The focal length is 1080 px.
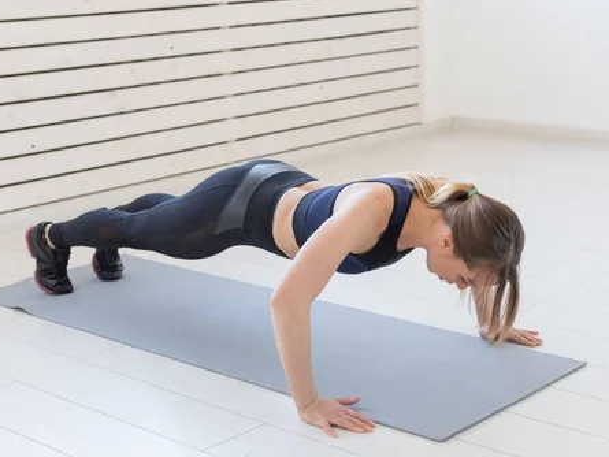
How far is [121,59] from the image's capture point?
470cm

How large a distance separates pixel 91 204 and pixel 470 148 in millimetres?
2227

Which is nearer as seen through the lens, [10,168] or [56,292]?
[56,292]

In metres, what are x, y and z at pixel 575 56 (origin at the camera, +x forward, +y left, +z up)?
(6.00, -1.52, 0.96)

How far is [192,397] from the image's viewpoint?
2.69m

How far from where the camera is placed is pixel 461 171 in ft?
17.4

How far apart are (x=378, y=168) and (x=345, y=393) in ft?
9.34

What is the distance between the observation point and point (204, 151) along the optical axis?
5122 millimetres

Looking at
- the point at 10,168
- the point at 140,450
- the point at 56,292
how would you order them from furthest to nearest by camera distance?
1. the point at 10,168
2. the point at 56,292
3. the point at 140,450

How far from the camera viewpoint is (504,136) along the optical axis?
6254 mm

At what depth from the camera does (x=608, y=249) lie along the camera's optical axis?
3.86 m

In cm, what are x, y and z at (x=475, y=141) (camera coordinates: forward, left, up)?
(611, -97, 49)

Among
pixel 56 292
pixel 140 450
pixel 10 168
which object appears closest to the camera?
pixel 140 450

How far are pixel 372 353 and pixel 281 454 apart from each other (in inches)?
24.6

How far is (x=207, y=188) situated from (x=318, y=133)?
2.79 m

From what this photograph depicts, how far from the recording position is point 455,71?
21.5 ft

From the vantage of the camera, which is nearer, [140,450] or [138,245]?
[140,450]

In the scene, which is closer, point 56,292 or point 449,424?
point 449,424

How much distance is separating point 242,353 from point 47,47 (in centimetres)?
205

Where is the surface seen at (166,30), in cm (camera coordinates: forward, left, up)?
(488, 62, 89)

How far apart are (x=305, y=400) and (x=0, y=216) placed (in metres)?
2.33

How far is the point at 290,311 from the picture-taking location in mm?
2359

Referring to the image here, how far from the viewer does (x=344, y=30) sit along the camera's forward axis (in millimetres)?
5754
